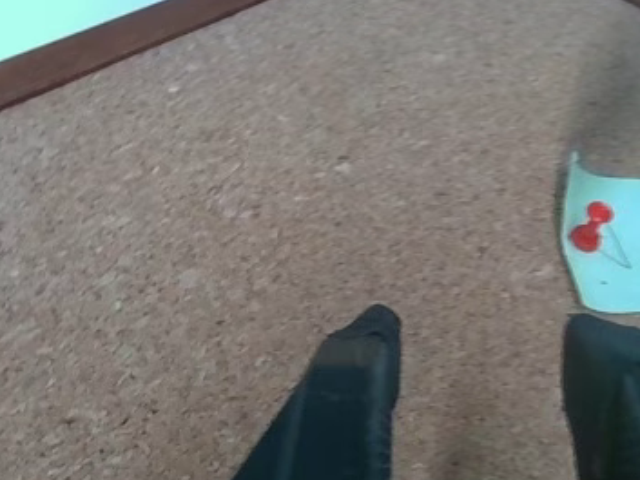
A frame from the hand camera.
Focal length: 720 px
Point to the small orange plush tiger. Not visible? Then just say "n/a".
n/a
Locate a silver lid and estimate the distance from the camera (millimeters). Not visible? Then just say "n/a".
n/a
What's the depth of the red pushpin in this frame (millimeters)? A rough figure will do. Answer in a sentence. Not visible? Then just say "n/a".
The camera sees the red pushpin at a depth of 178 millimetres.
